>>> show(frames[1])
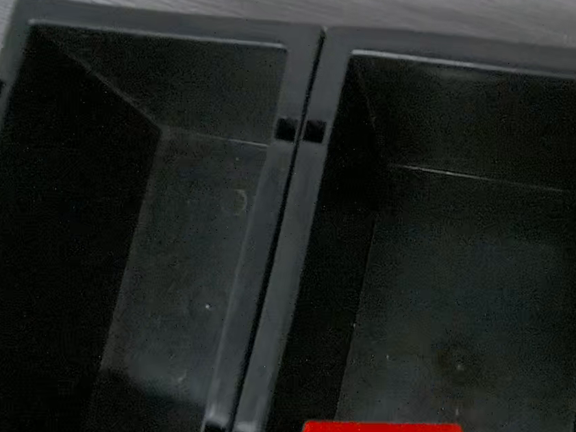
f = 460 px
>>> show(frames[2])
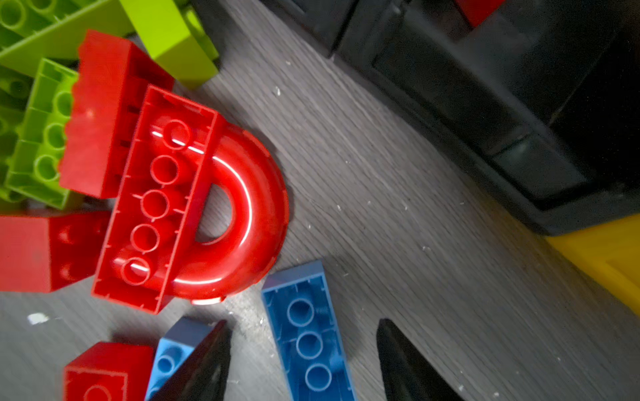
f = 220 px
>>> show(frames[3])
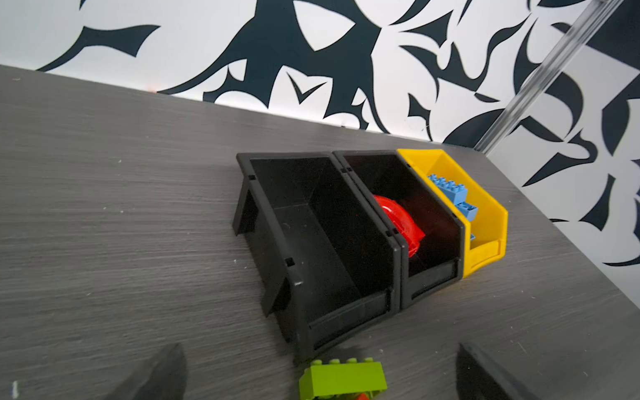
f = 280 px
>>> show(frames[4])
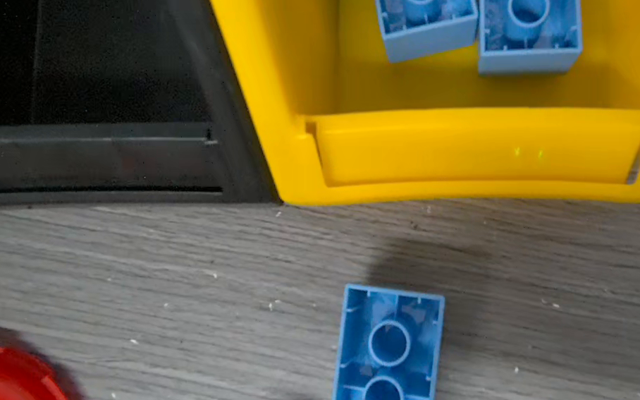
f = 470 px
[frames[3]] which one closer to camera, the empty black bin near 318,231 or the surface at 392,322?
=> The surface at 392,322 is nearer.
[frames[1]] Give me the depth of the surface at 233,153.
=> The depth is 24.8 cm.
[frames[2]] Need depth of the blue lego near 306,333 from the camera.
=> Maybe 11.0 cm.
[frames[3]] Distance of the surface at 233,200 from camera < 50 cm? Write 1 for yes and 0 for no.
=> 1
